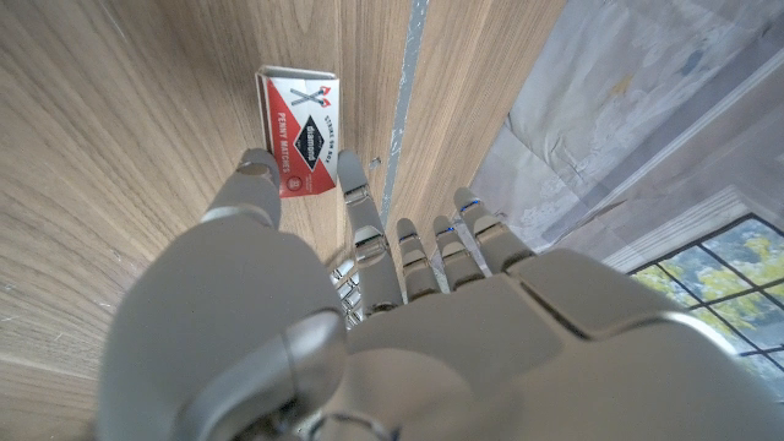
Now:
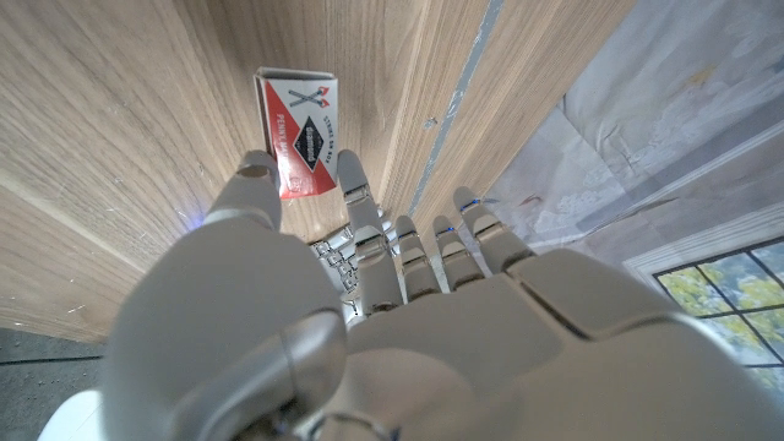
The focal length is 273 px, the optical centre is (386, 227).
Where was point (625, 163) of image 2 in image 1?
[573, 172]
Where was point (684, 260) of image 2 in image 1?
[645, 259]
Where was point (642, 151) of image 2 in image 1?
[586, 159]
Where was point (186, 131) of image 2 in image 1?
[85, 216]
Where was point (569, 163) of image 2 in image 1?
[524, 177]
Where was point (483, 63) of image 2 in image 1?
[414, 99]
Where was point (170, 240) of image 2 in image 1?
[95, 328]
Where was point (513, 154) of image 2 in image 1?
[473, 175]
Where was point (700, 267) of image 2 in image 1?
[660, 264]
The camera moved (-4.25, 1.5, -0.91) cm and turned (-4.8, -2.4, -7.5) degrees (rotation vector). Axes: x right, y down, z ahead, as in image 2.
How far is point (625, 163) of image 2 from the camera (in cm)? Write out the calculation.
Same point in image 1: (573, 172)
Lens distortion: small
Without the rotation = (573, 172) rotated by (4.8, 2.4, 7.5) degrees = (601, 173)
Shift in x = 601 - 625 = -24 px
Pixels from centre = 601 - 386 = 215 px
Depth = (focal length * move right - pixels from centre * move ahead) / shift = (273 * (-4.25) - 215 * (-0.91)) / (-24) = (-1160.25 - (-195.65)) / (-24) = -964.6 / (-24) = 40.2 cm
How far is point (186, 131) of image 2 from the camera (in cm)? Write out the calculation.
Same point in image 1: (85, 216)
Lens distortion: small
Without the rotation = (85, 216) rotated by (4.8, 2.4, 7.5) degrees = (111, 157)
Shift in x = 111 - 186 = -75 px
Pixels from centre = 111 - 386 = -275 px
Depth = (focal length * move right - pixels from centre * move ahead) / shift = (273 * (-4.25) - (-275) * (-0.91)) / (-75) = (-1160.25 - 250.25) / (-75) = -1410.5 / (-75) = 18.8 cm
